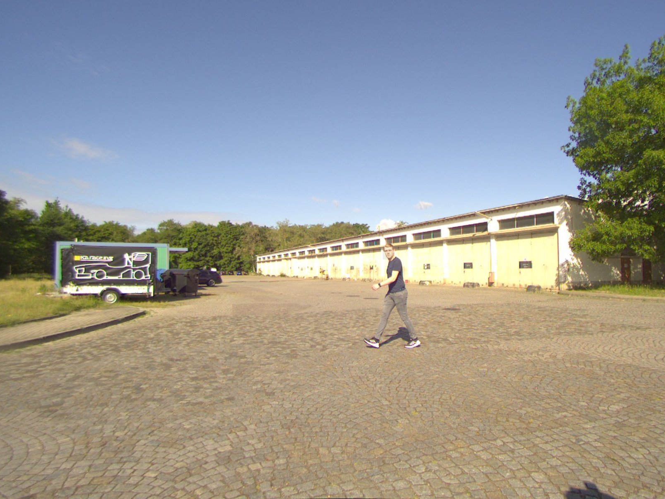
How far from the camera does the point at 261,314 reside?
12.8 meters

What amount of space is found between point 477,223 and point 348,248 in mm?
26125

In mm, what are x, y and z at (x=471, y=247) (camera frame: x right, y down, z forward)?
(11299, -160, 32769)

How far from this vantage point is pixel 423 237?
3866 cm

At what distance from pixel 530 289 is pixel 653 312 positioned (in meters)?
11.6

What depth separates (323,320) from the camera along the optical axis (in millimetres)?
10948

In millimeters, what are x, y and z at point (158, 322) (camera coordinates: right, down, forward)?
(-4690, 1916, 11263)

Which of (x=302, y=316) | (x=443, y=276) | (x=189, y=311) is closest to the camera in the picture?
(x=302, y=316)

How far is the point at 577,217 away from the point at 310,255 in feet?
168

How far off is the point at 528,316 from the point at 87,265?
16.6m

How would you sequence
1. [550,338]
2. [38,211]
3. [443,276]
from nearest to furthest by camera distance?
[550,338] < [443,276] < [38,211]

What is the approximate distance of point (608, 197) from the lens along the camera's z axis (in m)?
21.6

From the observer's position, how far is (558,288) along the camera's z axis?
75.9ft

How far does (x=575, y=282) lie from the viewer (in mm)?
24926

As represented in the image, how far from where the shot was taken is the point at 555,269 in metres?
25.3

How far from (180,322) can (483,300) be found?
1234 centimetres

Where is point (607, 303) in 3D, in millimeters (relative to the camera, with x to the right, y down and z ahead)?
(10544, 1987, 15269)

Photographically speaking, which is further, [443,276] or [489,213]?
[443,276]

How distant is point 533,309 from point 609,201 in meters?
12.1

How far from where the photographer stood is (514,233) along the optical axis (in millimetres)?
28550

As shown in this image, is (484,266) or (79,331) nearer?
(79,331)

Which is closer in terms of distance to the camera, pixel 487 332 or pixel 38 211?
pixel 487 332

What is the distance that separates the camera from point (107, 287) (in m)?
17.1
